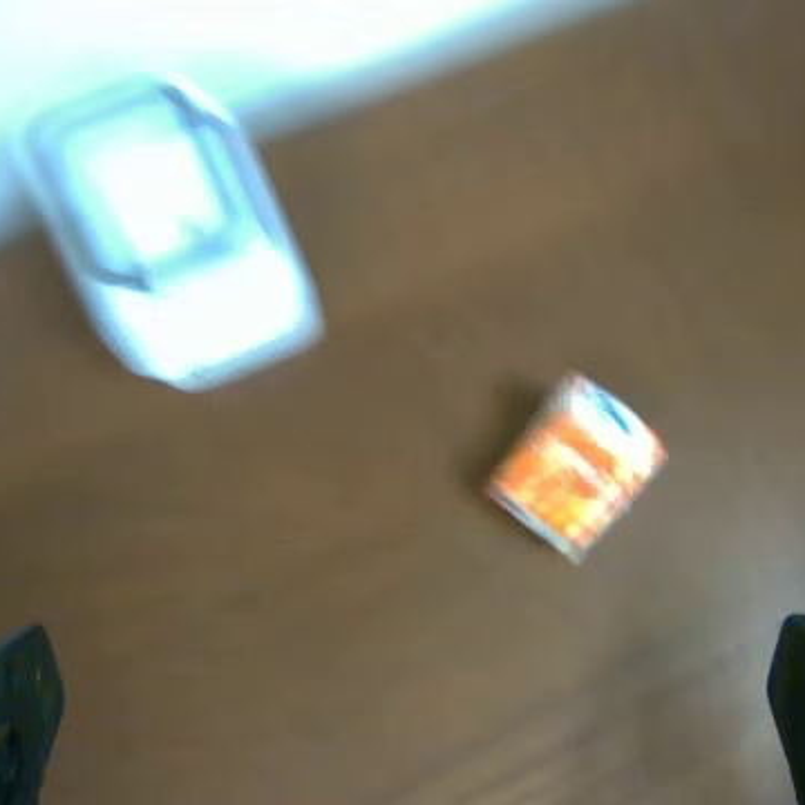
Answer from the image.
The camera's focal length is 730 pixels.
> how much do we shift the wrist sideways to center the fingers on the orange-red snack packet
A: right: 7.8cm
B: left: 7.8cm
A
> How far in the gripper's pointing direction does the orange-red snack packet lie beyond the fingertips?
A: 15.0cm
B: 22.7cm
B
